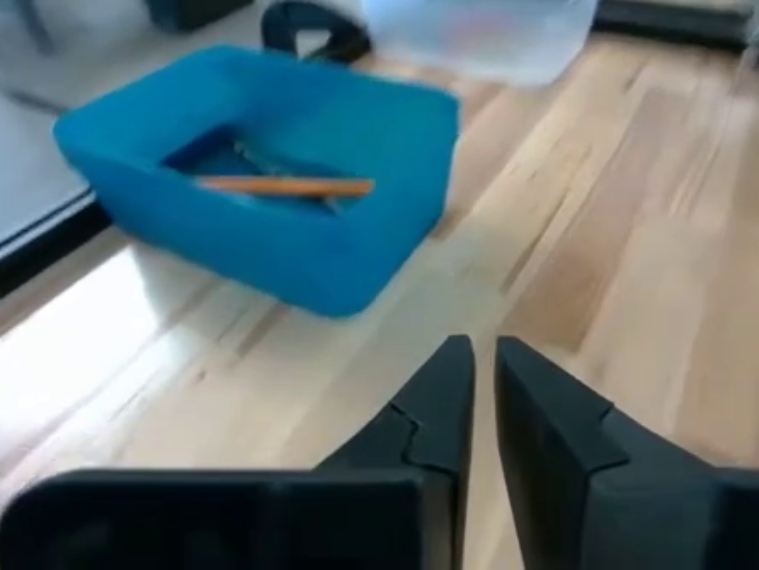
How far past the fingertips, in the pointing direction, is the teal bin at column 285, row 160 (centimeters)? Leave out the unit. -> 27.5
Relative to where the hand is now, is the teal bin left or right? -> left
